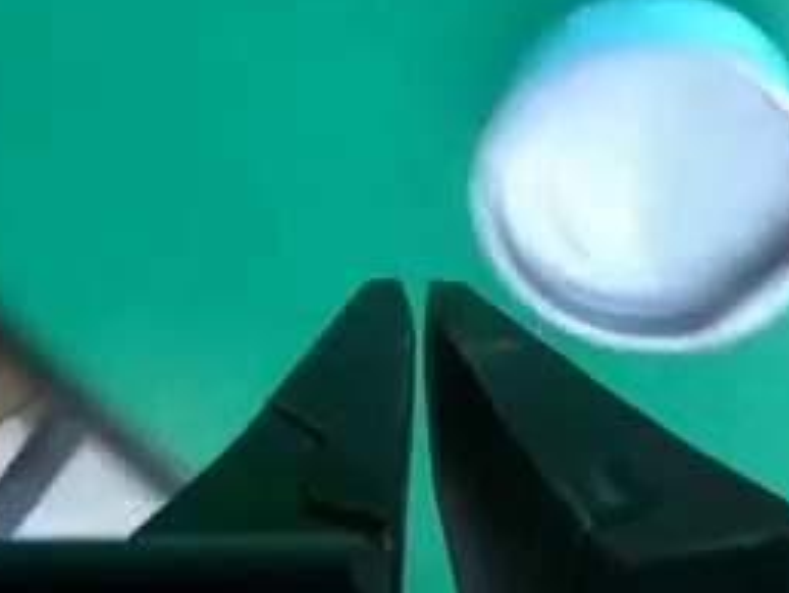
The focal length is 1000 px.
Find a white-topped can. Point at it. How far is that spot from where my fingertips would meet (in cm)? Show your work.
Where the fingertips would meet: pixel (442, 343), depth: about 10.9 cm
White-topped can: pixel (655, 191), depth: about 19.8 cm
Ahead = object depth - fingertip depth = 19.8 - 10.9 = 8.9 cm
Right of the fingertips: about 5.1 cm
Down from the fingertips: about -1.5 cm
Distance = sqrt(ahead^2 + right^2 + down^2) = sqrt(8.9^2 + 5.1^2 + (-1.5)^2) = 10.4 cm
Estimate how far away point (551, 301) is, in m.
0.204
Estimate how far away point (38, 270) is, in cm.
28.7
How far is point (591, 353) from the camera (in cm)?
24.8
